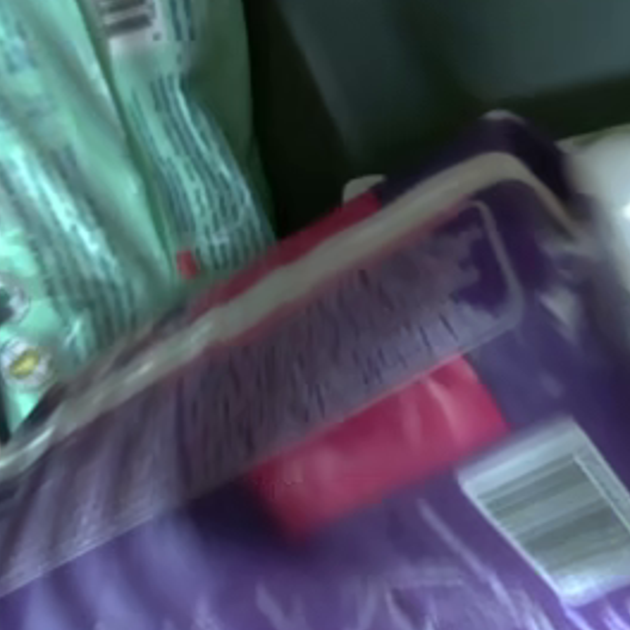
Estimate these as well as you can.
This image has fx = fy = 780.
**Question:** When pixel columns are numbered from the left, which object has the smaller column index, the barcode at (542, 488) or the crinkled purple foil snack packet at (373, 523)?
[a] the crinkled purple foil snack packet
[b] the barcode
**Answer:** [a]

**Question:** After releasing the barcode, which way in the camera image should the wrist move to get to the crinkled purple foil snack packet at (373, 523), right or left?
[a] right
[b] left
**Answer:** [b]

